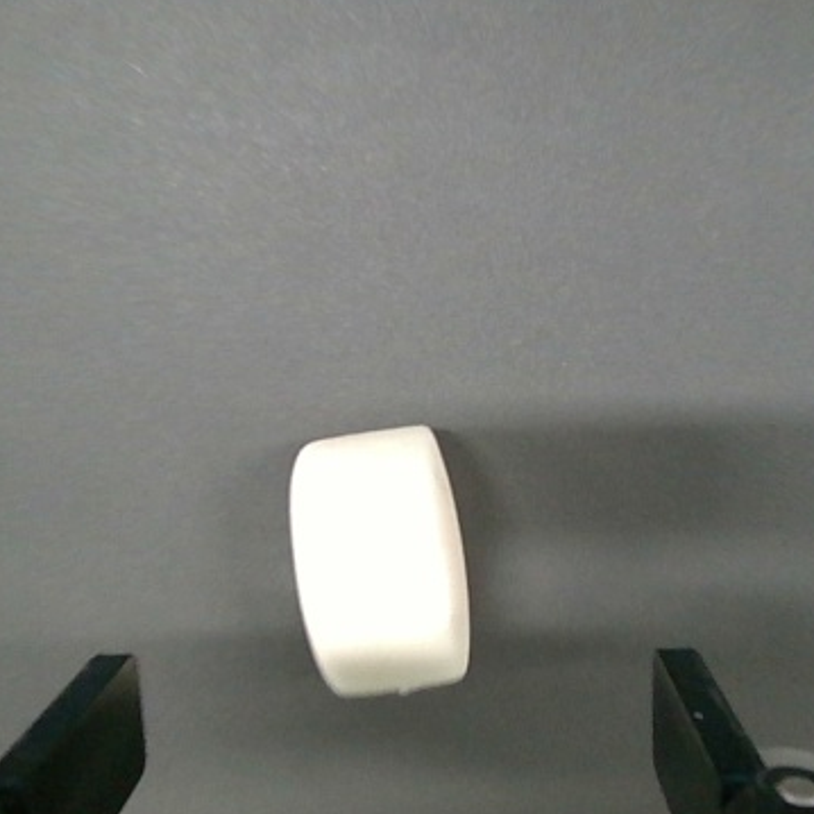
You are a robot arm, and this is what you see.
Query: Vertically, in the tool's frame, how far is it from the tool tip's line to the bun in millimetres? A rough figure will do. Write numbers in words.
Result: Nineteen millimetres up.
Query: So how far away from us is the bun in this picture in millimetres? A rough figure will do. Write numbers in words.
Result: One hundred ninety-four millimetres.
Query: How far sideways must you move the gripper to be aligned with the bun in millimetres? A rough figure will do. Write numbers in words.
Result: Seven millimetres left.
